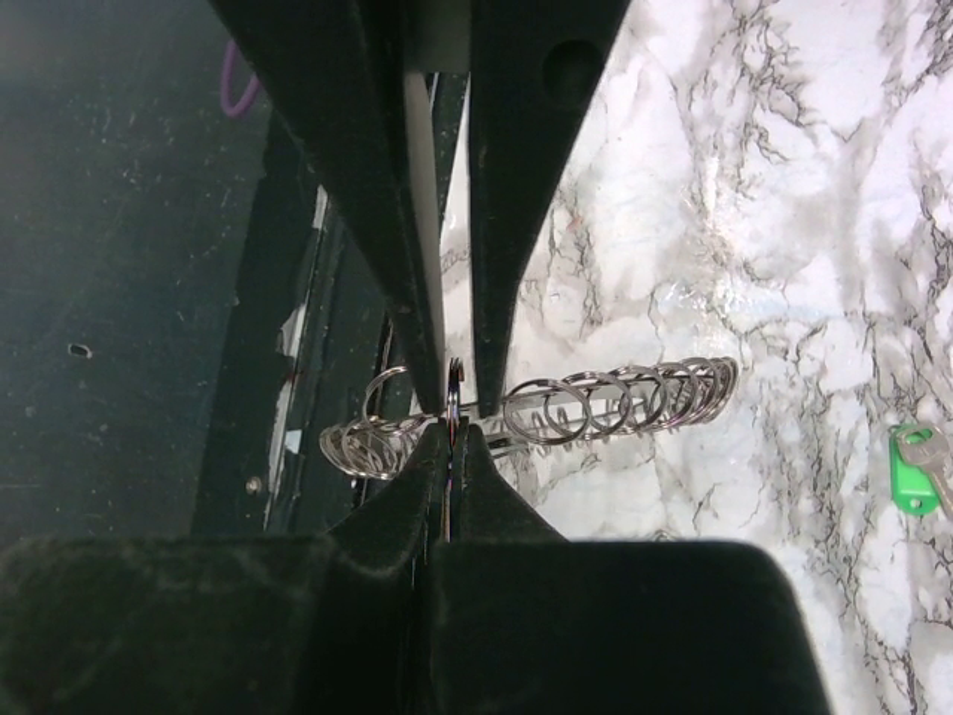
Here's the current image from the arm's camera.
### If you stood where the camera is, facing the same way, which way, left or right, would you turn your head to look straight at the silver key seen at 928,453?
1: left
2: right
2: right

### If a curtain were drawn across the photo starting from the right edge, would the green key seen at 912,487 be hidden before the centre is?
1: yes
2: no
1: yes

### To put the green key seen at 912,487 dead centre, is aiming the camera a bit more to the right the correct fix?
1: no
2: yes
2: yes

